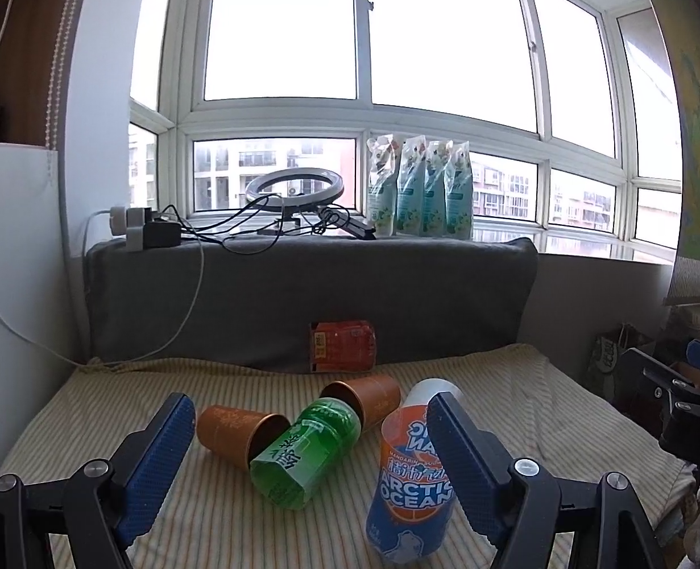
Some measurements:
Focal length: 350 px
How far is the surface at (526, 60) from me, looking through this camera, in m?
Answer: 1.344 m or so.
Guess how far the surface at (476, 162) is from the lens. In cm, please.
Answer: Approximately 142.6 cm.
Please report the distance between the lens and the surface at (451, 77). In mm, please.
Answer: Looks like 1317 mm.
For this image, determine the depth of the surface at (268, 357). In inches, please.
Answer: About 22.0 in from the camera.
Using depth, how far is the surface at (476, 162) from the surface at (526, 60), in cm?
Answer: ~69.6 cm
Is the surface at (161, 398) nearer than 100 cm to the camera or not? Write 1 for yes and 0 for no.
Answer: 1
